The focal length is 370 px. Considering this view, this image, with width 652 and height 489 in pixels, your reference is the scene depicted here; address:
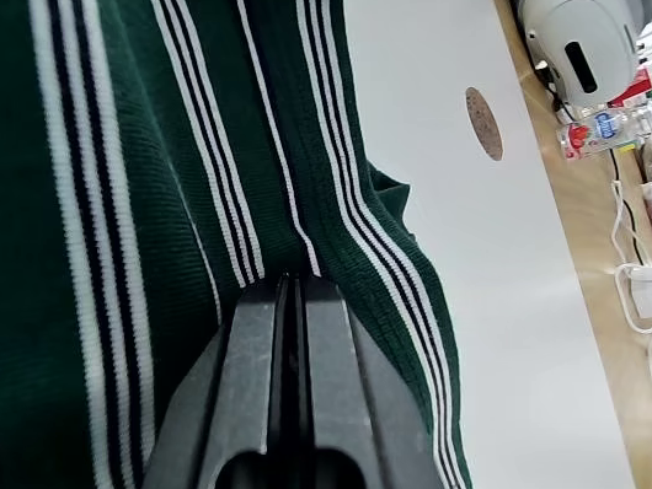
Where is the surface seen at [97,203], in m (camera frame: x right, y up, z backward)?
(-0.045, 0.008, -0.070)

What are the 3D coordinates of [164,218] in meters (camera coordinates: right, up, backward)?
(-0.034, 0.006, -0.077)

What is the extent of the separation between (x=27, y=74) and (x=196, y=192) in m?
0.040

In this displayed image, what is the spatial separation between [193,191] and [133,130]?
0.021 metres

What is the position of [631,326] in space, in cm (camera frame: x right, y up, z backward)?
(36.6, -9.9, -47.3)

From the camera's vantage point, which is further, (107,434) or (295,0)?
(295,0)

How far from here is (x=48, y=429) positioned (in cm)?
6.0

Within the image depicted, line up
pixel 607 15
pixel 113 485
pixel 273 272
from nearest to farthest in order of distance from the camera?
pixel 113 485 < pixel 273 272 < pixel 607 15

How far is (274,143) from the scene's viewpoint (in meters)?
0.115

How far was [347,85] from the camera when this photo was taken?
13.4cm

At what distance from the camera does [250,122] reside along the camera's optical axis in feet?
0.366

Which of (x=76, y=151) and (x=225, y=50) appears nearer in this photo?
(x=76, y=151)

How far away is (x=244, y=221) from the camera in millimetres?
104

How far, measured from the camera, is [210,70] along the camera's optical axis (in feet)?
0.351

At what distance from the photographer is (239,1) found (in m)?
0.112

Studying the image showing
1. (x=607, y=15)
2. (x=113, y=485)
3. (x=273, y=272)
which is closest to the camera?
(x=113, y=485)

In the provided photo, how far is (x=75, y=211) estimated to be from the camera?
0.068m

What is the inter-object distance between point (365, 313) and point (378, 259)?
19mm

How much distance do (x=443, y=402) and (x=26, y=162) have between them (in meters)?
0.129

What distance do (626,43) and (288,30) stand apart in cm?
47.5

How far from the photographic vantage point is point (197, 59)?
104 millimetres

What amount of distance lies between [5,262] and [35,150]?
21 mm

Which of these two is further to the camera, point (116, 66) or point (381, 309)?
point (381, 309)
